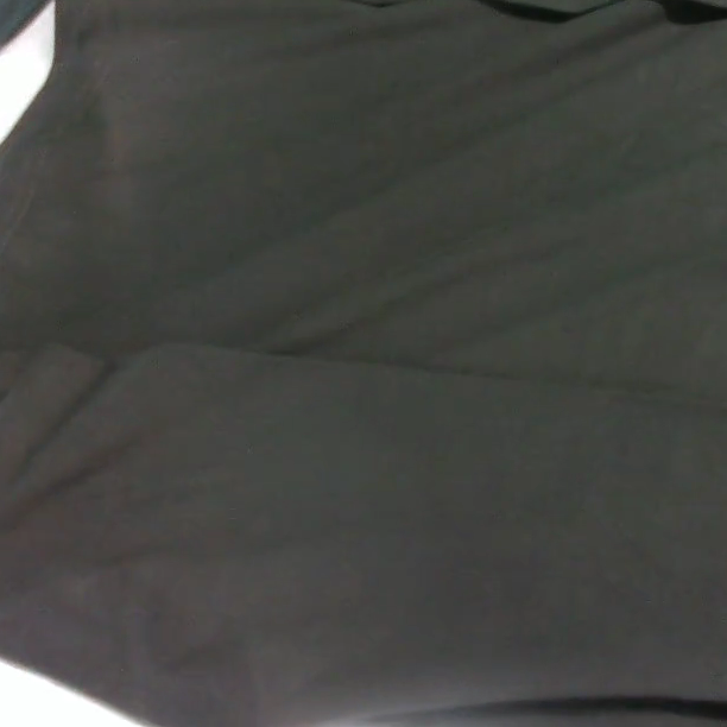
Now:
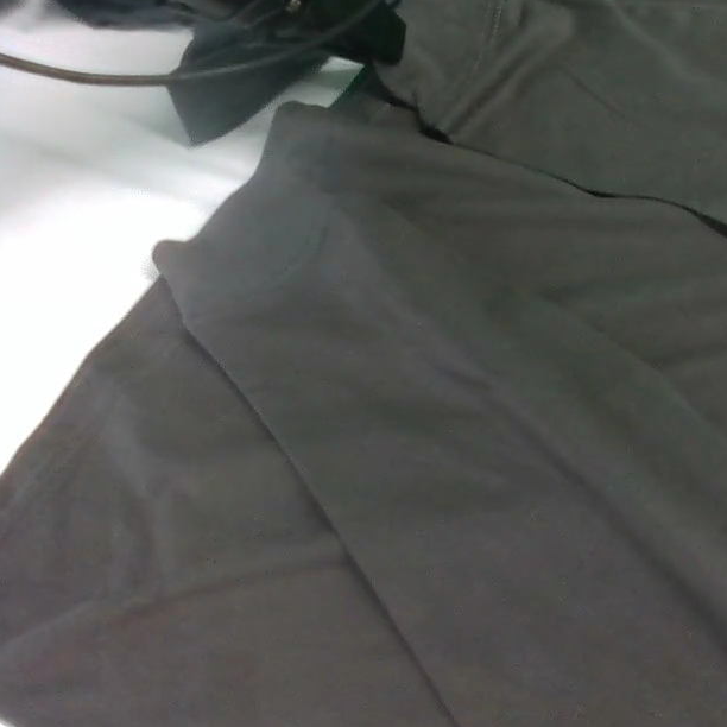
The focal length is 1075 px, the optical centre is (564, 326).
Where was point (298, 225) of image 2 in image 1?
[103, 99]
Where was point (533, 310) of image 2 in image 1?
[344, 122]
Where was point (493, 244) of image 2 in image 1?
[295, 73]
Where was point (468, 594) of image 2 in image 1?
[335, 380]
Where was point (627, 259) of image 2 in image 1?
[423, 56]
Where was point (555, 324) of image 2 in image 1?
[367, 130]
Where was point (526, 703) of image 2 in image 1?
[407, 456]
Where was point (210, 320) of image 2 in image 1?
[38, 204]
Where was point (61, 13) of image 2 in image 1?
out of view
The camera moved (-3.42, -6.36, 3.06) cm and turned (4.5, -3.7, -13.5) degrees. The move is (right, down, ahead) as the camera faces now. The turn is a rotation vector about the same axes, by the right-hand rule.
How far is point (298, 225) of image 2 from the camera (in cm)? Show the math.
Match in image 1: (103, 99)
Lens distortion: small
Without the rotation = (103, 99) rotated by (-4.5, 3.7, 13.5) degrees = (242, 101)
Shift in y = 101 − 225 = -124 px
Pixels from centre = 101 − 326 = -225 px
Depth = (focal length × move down − pixels from centre × move ahead) ÷ shift = (1075 × (-6.36) − (-225) × 3.06) ÷ (-124) = (-6837 − (-688.5)) ÷ (-124) = -6148.5 ÷ (-124) = 49.6 cm
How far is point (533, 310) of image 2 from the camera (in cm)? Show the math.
Match in image 1: (344, 122)
Lens distortion: small
Without the rotation = (344, 122) rotated by (-4.5, 3.7, 13.5) degrees = (460, 173)
Shift in y = 173 − 310 = -137 px
Pixels from centre = 173 − 326 = -153 px
Depth = (focal length × move down − pixels from centre × move ahead) ÷ shift = (1075 × (-6.36) − (-153) × 3.06) ÷ (-137) = (-6837 − (-468.18)) ÷ (-137) = -6368.82 ÷ (-137) = 46.5 cm
